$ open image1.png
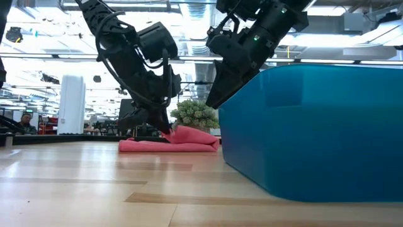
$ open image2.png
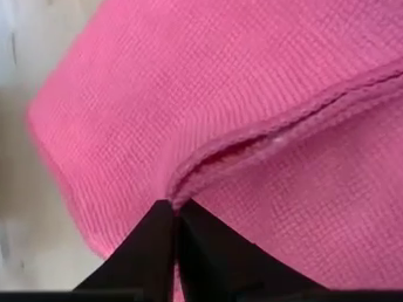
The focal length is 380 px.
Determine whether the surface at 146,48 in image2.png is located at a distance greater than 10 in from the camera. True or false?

False

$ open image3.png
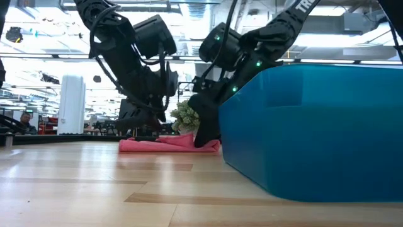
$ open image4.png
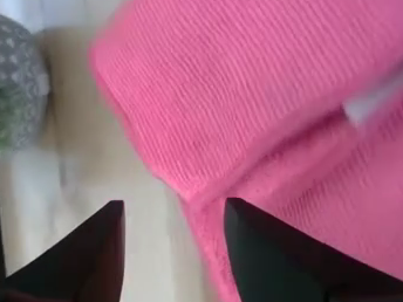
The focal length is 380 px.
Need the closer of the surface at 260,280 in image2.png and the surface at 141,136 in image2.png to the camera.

surface at 260,280 in image2.png

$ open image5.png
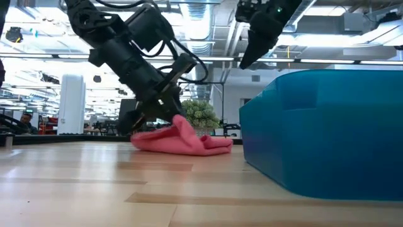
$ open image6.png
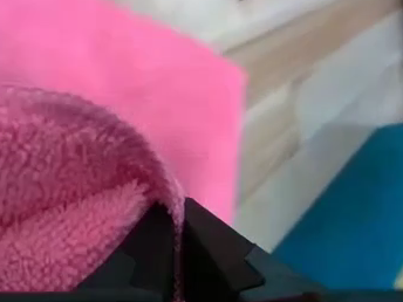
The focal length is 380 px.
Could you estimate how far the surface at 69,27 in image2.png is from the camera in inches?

6.7

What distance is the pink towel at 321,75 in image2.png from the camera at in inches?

4.1

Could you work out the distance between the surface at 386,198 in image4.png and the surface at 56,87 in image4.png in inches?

7.2

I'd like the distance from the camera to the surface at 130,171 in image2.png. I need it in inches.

5.1

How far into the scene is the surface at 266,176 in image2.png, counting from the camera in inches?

4.6

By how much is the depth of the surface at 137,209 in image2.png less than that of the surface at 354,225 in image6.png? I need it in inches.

4.8

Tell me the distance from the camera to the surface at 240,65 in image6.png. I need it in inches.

8.2

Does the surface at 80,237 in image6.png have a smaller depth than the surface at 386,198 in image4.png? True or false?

True

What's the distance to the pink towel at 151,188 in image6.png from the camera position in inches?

4.1

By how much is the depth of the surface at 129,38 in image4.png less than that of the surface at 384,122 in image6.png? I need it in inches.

9.3

